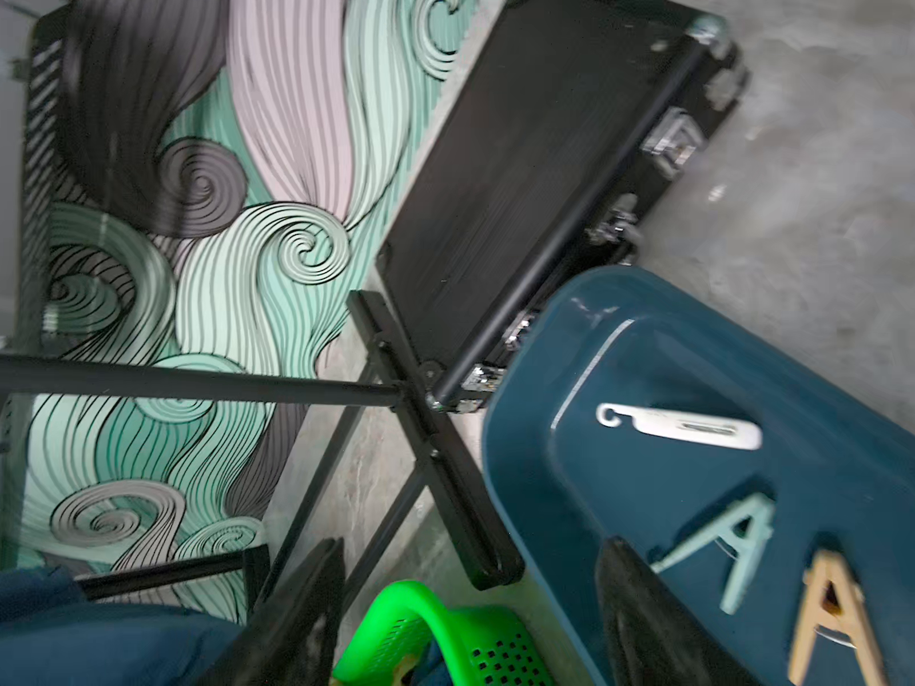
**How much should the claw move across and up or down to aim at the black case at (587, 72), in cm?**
7.9 cm right, then 12.1 cm up

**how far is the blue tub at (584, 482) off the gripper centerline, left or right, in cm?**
8.4 cm right

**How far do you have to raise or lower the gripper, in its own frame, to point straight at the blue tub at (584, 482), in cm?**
11.8 cm down

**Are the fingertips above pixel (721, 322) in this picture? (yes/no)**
No

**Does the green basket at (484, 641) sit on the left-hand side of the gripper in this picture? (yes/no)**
No

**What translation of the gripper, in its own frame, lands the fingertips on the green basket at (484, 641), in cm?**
1.3 cm right, then 19.0 cm down, then 8.1 cm forward

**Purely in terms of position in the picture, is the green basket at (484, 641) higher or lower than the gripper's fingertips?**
Lower

